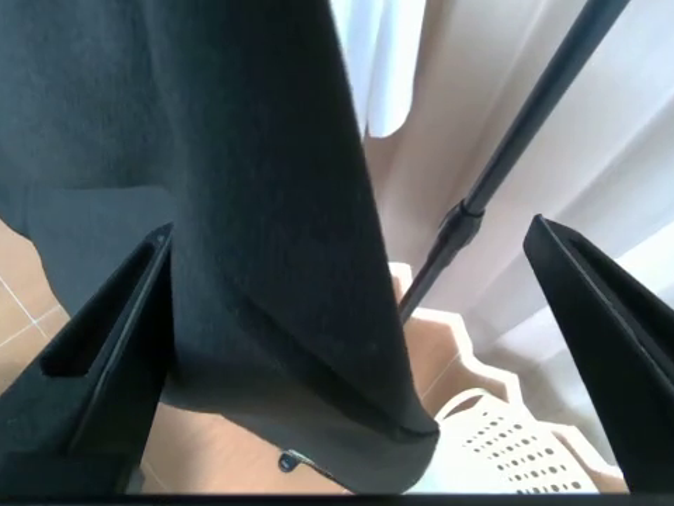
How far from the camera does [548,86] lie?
0.979 ft

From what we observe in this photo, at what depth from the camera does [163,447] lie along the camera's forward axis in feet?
3.300

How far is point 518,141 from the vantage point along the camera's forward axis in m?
0.337

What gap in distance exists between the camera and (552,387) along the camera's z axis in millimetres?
1102

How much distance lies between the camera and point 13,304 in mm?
1085

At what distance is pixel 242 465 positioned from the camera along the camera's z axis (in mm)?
1031

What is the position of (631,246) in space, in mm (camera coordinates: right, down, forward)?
(454, -10, 701)

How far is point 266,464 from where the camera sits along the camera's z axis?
104.6 centimetres

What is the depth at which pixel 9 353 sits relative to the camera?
1.028 m

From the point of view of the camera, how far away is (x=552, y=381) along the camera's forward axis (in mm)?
1077
